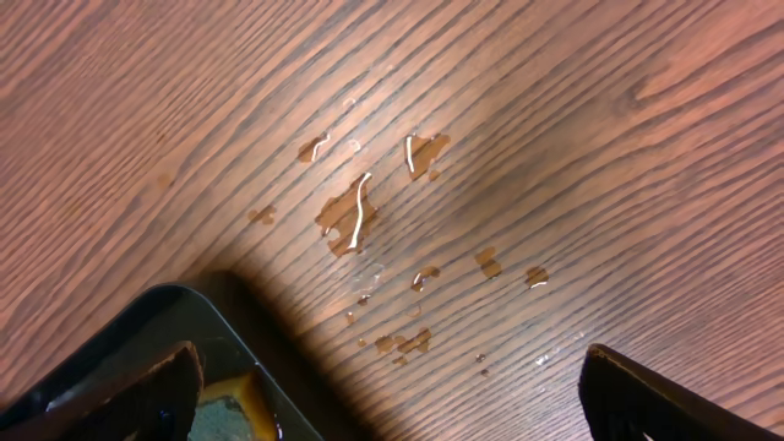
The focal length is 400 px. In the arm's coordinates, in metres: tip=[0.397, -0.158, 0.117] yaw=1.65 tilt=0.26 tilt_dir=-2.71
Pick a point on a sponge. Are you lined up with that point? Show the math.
Sponge: at (226, 412)
Spot straight below the gripper: (410, 241)
Offset right in the picture ≈ -0.096 m
Offset up in the picture ≈ -0.090 m
Picture right, in the arm's axes = (cos(yaw), sin(yaw)) = (cos(1.65), sin(1.65)) = (-0.079, 0.997)
Picture up, in the arm's axes = (-sin(yaw), cos(yaw)) = (-0.997, -0.079)
Move = offset right · picture right + offset up · picture up = -0.096 · (-0.079, 0.997) + (-0.090) · (-0.997, -0.079) = (0.097, -0.089) m
New position = tip + move = (0.397, -0.158) + (0.097, -0.089) = (0.494, -0.247) m
Distance to move = √(0.097² + (-0.089)²) = 0.132 m
Lined up (within 0.02 m)? 0.132 ≥ 0.02, so no
